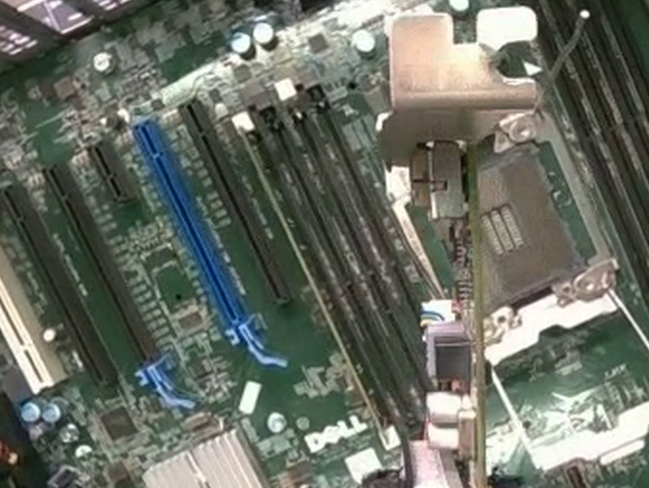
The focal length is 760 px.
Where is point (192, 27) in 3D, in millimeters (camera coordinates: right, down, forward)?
(-52, -87, 316)

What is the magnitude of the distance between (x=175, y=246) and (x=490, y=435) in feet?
0.507

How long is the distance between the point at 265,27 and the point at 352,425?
16.7cm

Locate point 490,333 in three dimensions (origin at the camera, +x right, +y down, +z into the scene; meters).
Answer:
(0.069, 0.037, 0.307)

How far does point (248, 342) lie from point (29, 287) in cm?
9.6

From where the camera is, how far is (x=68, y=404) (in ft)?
1.074

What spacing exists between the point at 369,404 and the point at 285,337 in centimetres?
5.2

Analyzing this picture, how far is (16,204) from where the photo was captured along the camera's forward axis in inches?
12.42

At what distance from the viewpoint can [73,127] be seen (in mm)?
322

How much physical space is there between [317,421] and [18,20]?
0.191 metres

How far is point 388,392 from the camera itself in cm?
31.6

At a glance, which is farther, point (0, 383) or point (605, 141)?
point (0, 383)

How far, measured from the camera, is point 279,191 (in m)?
0.315

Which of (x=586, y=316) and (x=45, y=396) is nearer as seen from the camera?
(x=586, y=316)

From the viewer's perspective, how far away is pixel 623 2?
0.303 metres

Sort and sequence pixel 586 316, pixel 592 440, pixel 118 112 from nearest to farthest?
pixel 592 440 → pixel 586 316 → pixel 118 112

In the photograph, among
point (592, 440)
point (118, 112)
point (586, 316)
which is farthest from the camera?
point (118, 112)

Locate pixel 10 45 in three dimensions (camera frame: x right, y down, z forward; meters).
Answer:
(-0.117, -0.074, 0.299)

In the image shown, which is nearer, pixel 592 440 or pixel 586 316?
pixel 592 440

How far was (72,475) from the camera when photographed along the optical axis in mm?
328

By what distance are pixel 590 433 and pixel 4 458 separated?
21.4cm

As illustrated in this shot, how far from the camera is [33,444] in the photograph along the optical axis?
32.8cm

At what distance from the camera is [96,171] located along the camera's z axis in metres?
0.316
